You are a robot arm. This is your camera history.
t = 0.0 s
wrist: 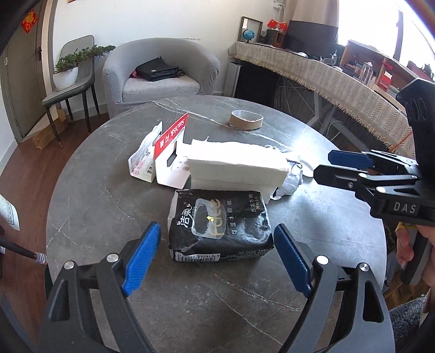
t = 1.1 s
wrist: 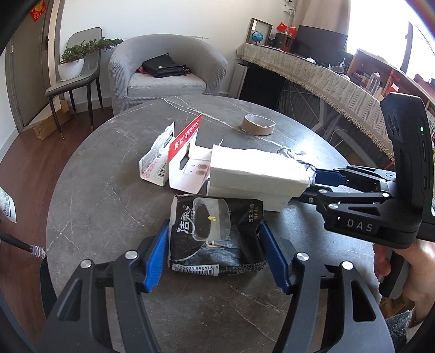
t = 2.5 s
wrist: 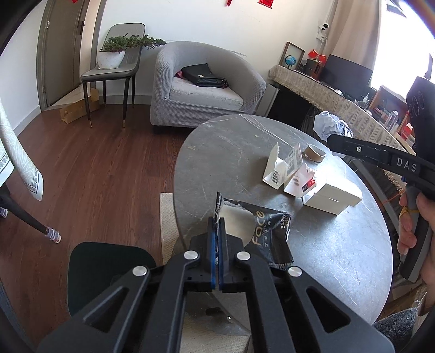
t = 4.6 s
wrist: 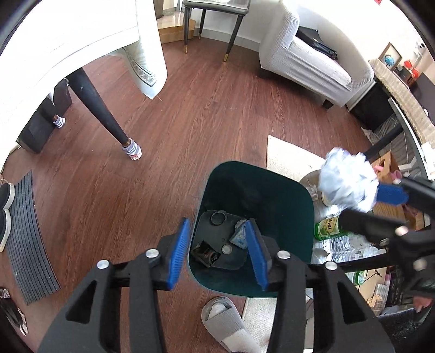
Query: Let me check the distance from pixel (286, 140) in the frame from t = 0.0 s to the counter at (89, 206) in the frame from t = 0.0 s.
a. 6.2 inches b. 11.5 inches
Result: b
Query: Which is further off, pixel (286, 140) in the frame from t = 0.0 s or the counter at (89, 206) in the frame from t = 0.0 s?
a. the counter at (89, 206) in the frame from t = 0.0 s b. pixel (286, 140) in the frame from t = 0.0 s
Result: b
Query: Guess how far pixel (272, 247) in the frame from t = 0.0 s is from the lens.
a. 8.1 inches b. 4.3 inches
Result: b
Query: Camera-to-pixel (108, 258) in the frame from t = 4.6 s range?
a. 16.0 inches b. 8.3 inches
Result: a
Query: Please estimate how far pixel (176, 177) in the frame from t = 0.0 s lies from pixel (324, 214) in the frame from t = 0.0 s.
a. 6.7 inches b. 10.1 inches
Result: a
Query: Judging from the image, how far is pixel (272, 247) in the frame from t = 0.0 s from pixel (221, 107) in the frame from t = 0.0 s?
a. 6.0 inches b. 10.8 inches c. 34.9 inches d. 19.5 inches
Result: b
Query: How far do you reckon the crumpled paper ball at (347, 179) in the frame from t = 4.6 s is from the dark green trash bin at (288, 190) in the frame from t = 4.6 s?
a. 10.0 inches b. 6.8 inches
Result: a
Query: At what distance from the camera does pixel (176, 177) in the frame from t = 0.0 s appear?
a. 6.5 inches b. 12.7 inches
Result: a
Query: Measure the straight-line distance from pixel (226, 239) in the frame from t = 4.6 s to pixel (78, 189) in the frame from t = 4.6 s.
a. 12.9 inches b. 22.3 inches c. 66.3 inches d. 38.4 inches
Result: b
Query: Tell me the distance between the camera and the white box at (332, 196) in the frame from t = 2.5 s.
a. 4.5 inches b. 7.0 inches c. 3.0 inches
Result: b
